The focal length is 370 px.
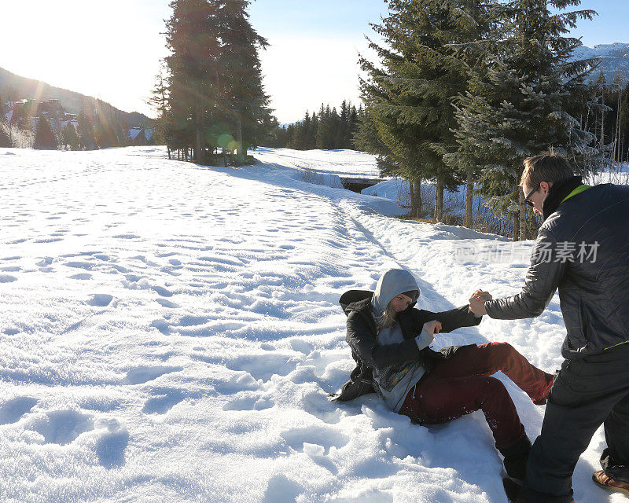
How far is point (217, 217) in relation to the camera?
10336mm

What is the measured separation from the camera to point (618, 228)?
194 centimetres

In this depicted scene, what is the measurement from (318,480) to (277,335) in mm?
2053

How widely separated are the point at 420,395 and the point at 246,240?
5813 millimetres

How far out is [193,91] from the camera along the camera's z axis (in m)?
25.8

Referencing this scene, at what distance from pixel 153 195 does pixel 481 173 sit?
1071cm

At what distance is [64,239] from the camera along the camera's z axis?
6.61 meters

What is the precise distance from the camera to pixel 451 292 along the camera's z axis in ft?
20.4

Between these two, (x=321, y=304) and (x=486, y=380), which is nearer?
(x=486, y=380)

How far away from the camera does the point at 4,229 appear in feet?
22.9

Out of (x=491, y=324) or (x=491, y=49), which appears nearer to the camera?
(x=491, y=324)

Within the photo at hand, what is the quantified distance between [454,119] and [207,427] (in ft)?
34.0

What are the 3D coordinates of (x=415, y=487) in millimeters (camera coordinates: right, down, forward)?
(590, 1380, 2156)

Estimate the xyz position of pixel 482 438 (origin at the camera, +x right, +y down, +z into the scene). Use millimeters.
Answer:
(1218, 1355, 2680)

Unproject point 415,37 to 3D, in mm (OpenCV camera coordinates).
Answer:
(3352, -7108, 12250)

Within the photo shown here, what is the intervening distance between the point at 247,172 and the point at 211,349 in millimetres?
23118

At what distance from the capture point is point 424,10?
38.7 feet

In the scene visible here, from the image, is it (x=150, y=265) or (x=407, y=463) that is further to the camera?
(x=150, y=265)

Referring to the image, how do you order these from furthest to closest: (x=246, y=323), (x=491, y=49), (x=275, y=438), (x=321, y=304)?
1. (x=491, y=49)
2. (x=321, y=304)
3. (x=246, y=323)
4. (x=275, y=438)

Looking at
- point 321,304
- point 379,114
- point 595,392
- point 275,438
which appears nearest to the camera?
point 595,392

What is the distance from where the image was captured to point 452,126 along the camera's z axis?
11250 millimetres

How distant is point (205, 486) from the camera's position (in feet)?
6.83

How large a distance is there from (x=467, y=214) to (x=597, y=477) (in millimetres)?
10617
